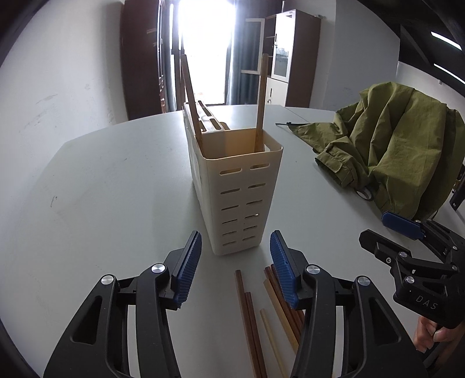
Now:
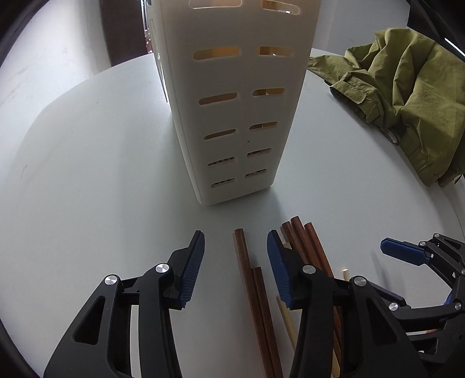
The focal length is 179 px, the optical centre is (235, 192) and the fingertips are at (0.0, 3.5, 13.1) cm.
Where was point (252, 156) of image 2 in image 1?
[248, 218]
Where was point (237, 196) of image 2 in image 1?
[237, 250]
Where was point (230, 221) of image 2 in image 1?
[233, 266]
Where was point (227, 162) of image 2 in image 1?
[233, 221]
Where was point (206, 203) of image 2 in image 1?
[218, 254]
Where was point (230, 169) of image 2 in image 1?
[234, 225]
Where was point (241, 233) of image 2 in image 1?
[239, 273]
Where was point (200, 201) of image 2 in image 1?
[214, 251]
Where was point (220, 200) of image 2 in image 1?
[227, 252]
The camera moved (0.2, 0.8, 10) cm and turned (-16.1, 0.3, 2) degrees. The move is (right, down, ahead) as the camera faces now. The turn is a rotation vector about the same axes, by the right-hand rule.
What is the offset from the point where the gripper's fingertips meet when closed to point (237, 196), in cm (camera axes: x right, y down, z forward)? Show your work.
Same point in image 1: (237, 250)
Lens distortion: small
Corrected for the turn = (237, 250) rotated by (16.1, -0.3, -2) degrees = (237, 198)
Shift in y = 198 - 196 = 2 px, too small to triangulate
Depth ~ 15.8 cm
Right of the camera = (x - centre x) * depth / focal length = (237 - 235) * 15.8 / 179 = 0.2 cm
Down from the camera = (y - centre y) * depth / focal length = (196 - 192) * 15.8 / 179 = 0.4 cm
From the fingertips = (right, down, depth) - fingertips = (0.2, 0.4, 15.8) - (0.0, 3.5, 13.1) = (0.2, -3.1, 2.7) cm
Between the fingers? no
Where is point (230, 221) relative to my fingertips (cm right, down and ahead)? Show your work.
Same point in image 1: (233, 266)
Lens distortion: too large to triangulate
Depth ~ 15.5 cm
Right of the camera = (x - centre x) * depth / focal length = (230 - 235) * 15.5 / 179 = -0.4 cm
Down from the camera = (y - centre y) * depth / focal length = (221 - 192) * 15.5 / 179 = 2.5 cm
From the fingertips = (right, down, depth) - fingertips = (-0.4, 2.5, 15.5) - (0.0, 3.5, 13.1) = (-0.4, -1.0, 2.4) cm
Between the fingers? no
